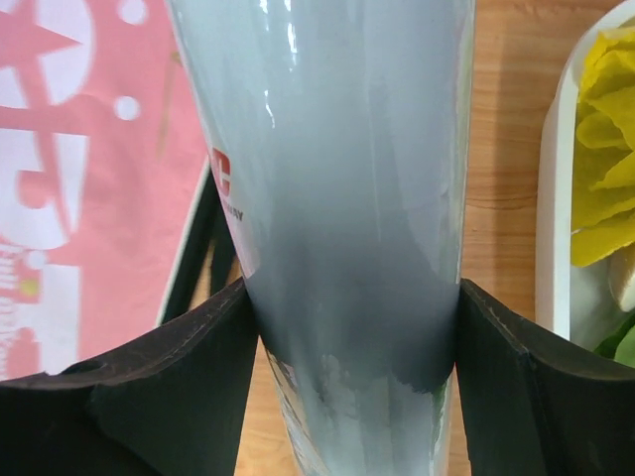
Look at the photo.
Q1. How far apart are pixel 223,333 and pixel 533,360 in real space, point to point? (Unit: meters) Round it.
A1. I get 0.07 m.

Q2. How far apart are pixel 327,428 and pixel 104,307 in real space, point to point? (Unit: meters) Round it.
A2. I get 0.23 m.

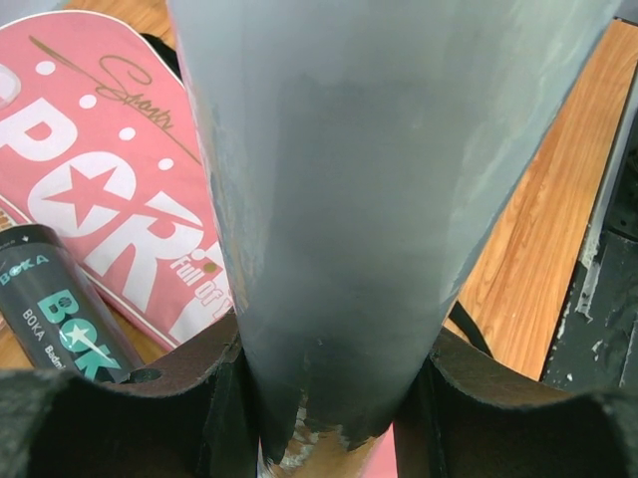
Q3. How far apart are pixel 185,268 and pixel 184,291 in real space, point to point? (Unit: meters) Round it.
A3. I get 0.02 m.

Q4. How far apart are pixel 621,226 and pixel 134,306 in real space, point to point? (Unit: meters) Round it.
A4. I get 0.49 m.

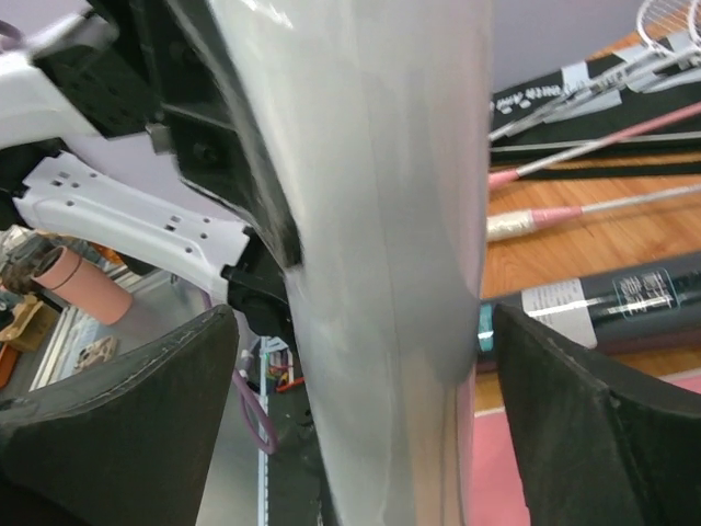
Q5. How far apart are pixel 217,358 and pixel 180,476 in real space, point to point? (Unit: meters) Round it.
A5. I get 0.03 m.

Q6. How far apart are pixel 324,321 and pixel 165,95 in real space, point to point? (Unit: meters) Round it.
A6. I get 0.09 m.

